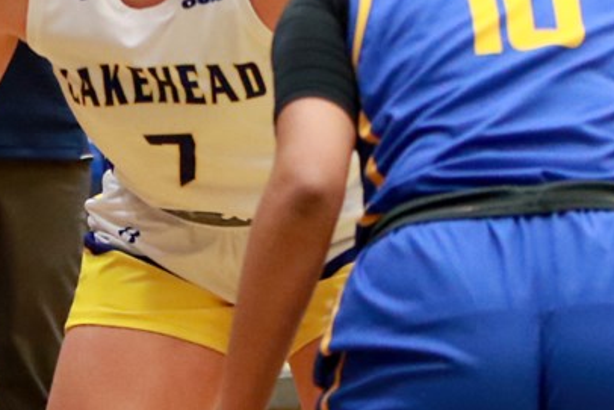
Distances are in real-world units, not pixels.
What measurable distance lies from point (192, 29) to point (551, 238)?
185 cm

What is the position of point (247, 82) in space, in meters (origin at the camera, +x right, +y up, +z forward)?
(-0.09, 0.18, 6.35)

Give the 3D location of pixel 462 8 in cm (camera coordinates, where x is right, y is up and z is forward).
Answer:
(17, 21, 468)

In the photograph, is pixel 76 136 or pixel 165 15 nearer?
pixel 165 15

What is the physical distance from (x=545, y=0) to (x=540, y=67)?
80 millimetres

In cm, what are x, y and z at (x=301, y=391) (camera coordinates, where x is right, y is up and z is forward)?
(-1, -28, 650)

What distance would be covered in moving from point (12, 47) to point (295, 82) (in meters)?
2.00

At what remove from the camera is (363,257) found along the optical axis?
15.3 feet

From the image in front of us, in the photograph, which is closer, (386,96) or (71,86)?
(386,96)

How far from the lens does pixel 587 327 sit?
4.46 metres

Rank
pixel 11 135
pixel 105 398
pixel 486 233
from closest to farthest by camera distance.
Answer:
pixel 486 233, pixel 105 398, pixel 11 135

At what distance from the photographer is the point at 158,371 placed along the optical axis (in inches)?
250

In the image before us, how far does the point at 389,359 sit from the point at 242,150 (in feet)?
6.57

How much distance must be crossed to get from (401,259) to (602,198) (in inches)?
8.9

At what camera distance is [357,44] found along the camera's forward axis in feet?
15.5

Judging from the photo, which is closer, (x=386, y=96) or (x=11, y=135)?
(x=386, y=96)

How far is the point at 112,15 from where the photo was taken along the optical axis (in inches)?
250

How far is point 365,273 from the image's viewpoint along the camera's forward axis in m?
4.63

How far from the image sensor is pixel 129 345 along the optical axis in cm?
639

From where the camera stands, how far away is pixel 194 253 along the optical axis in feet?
21.4

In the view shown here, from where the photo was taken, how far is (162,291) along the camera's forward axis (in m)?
6.51

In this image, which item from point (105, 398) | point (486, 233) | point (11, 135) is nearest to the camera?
point (486, 233)

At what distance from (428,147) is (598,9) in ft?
0.84
